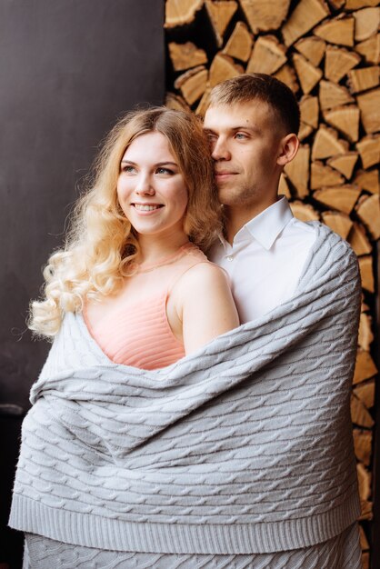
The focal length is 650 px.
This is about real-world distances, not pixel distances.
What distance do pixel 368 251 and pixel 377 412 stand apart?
65cm

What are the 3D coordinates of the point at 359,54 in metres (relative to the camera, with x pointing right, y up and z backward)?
(0.64, 0.87, -2.46)

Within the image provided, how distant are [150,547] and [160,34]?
180 cm

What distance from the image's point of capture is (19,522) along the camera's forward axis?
151 centimetres

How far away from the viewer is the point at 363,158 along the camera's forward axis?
2.48 meters

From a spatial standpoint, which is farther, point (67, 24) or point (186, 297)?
point (67, 24)

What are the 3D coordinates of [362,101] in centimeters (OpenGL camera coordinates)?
(66, 70, -247)

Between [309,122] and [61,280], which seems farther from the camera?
[309,122]

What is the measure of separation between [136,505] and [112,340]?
386mm

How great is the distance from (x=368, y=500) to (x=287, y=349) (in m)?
1.43

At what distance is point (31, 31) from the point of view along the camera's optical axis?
2363 mm

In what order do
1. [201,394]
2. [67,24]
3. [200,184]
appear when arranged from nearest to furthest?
[201,394] → [200,184] → [67,24]

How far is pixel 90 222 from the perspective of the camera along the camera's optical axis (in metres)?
1.77

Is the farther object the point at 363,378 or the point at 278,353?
the point at 363,378

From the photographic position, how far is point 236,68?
2.43 m

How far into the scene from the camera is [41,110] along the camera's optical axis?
2379mm

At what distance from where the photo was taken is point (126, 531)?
1.42 m

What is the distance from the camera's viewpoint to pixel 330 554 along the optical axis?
152 cm

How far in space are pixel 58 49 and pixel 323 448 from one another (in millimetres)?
1706

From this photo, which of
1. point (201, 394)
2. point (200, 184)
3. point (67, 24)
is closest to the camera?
point (201, 394)

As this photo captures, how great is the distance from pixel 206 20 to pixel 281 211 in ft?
3.35

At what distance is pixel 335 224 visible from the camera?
2.50 m

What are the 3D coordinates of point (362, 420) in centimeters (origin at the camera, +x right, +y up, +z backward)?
(69, -54, -259)
